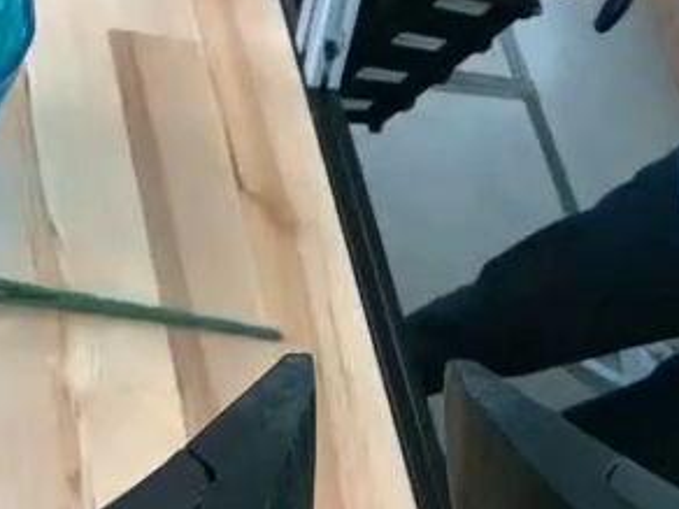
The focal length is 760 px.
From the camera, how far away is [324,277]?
327 millimetres

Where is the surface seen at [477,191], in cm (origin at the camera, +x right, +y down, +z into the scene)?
(33.4, -15.1, 184.0)

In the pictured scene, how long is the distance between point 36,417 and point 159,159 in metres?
0.113

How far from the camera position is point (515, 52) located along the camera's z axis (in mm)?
2193

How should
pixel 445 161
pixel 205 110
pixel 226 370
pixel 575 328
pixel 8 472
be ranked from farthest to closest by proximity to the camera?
pixel 445 161
pixel 575 328
pixel 205 110
pixel 226 370
pixel 8 472

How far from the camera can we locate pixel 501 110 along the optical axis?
6.684 feet

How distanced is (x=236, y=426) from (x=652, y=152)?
102.78 inches

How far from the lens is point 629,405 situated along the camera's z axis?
761 mm

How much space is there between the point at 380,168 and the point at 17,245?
1.438m

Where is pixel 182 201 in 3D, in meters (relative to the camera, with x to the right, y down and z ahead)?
(-0.062, -0.021, 0.298)

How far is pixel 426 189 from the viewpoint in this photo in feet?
5.677

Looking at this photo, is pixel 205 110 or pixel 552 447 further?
pixel 205 110

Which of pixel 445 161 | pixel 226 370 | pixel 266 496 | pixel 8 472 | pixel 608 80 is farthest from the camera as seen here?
pixel 608 80

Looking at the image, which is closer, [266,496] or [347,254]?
[266,496]

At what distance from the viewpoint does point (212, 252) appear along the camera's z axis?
297 mm

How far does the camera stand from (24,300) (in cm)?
24.6

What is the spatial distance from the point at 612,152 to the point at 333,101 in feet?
6.964

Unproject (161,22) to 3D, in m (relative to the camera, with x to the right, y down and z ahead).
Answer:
(-0.077, -0.101, 0.325)

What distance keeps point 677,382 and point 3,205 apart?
0.649 metres

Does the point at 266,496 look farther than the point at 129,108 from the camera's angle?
No

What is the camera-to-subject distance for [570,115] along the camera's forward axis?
224.9 centimetres

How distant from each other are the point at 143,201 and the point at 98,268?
3.5 centimetres

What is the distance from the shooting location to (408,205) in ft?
5.501
